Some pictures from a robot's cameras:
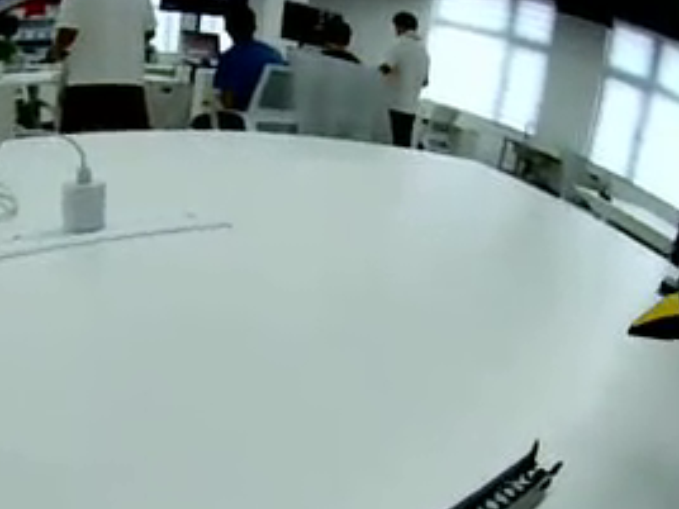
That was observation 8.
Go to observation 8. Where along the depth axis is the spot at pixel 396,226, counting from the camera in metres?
0.76 meters
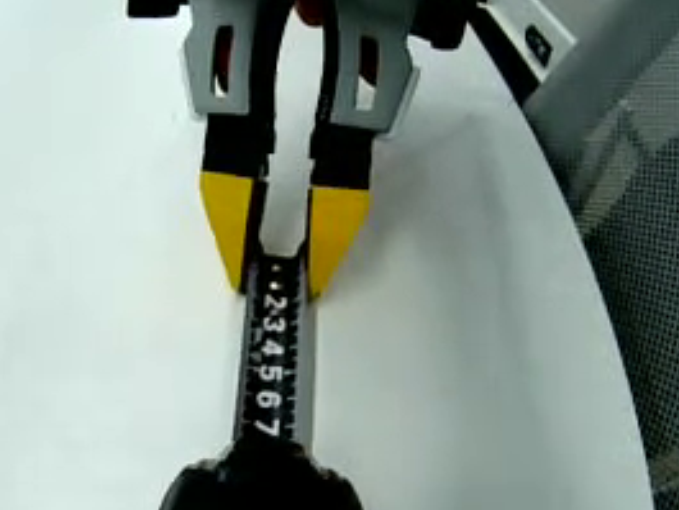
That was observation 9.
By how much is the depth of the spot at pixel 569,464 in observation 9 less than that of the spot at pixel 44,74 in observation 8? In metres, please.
2.69 meters
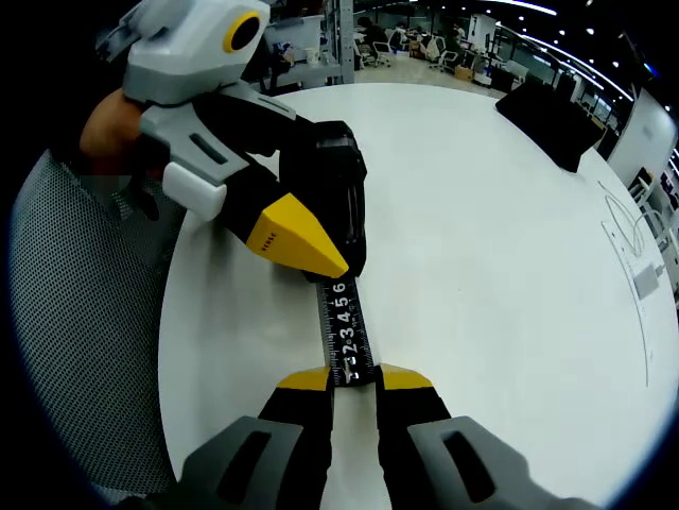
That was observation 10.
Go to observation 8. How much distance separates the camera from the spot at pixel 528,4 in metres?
5.36 meters
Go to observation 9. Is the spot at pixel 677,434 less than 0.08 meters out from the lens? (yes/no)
no
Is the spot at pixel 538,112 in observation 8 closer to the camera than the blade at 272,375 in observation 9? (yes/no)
no
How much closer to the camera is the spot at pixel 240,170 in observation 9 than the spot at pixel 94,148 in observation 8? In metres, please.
0.71 meters
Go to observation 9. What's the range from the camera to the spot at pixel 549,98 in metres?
0.34 meters
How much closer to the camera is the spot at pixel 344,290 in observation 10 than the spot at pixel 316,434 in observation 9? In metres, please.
0.05 meters
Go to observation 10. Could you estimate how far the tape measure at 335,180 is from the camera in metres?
0.10 meters
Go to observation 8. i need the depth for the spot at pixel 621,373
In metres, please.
0.52 meters
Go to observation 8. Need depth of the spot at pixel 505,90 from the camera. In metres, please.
5.67 meters
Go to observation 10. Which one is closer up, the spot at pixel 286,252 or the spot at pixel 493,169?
the spot at pixel 286,252
